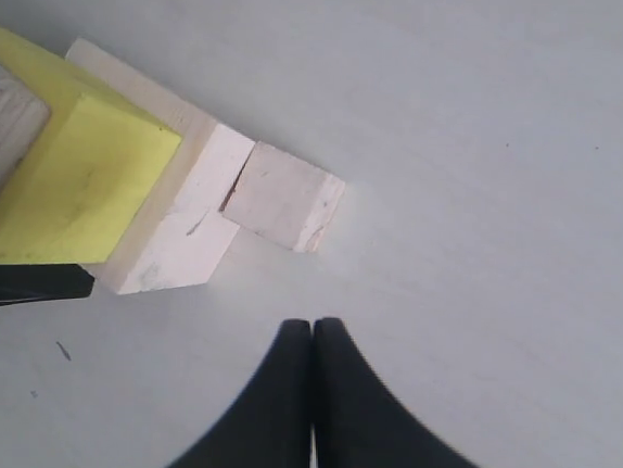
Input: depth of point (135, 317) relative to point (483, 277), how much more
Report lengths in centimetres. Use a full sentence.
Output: Along the depth axis, point (135, 317) lies beyond point (483, 277) by 5.1 cm.
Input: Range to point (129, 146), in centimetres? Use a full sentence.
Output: The scene depth at point (129, 146) is 17.9 cm.
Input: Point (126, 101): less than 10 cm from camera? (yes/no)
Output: no
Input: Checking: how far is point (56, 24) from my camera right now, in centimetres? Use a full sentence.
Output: The image puts point (56, 24) at a depth of 32.5 cm.
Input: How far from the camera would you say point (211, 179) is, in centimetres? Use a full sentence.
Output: Seen from the camera, point (211, 179) lies at a depth of 22.1 cm.
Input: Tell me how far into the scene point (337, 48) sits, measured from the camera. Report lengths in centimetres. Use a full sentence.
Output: From the lens, point (337, 48) is about 27.6 cm away.
